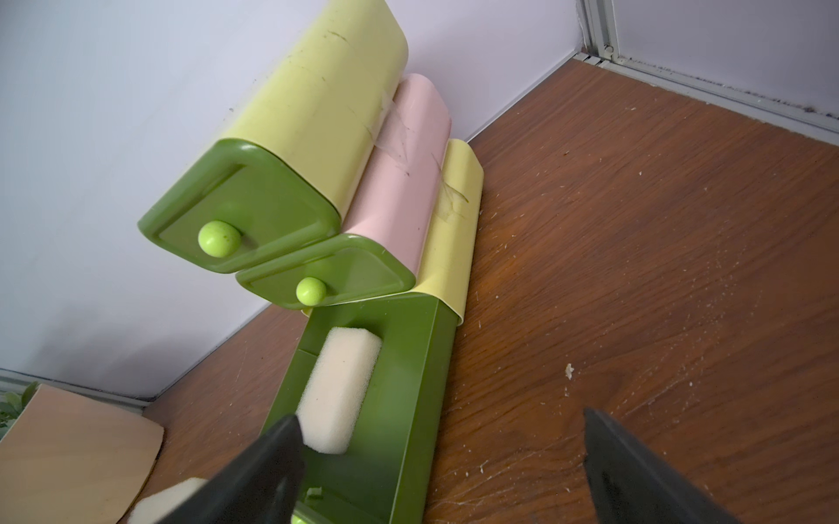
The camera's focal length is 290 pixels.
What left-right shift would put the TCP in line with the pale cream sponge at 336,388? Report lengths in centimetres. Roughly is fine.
10 cm left
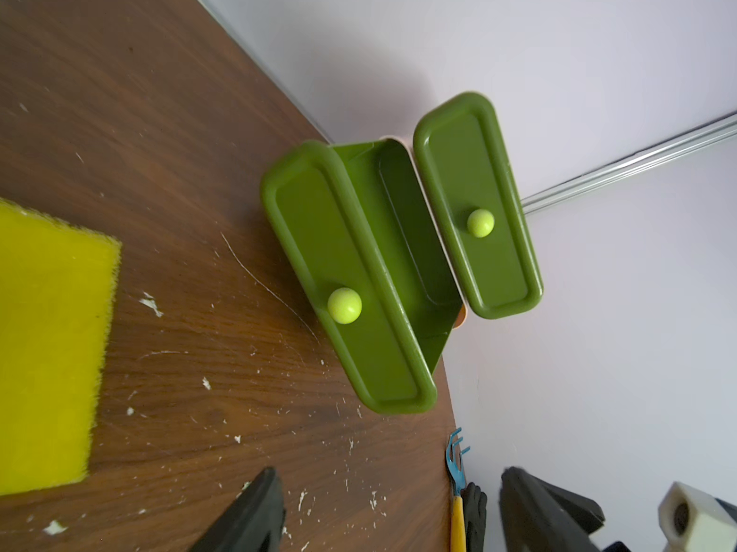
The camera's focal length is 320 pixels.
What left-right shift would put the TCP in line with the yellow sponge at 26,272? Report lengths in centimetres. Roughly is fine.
16 cm left
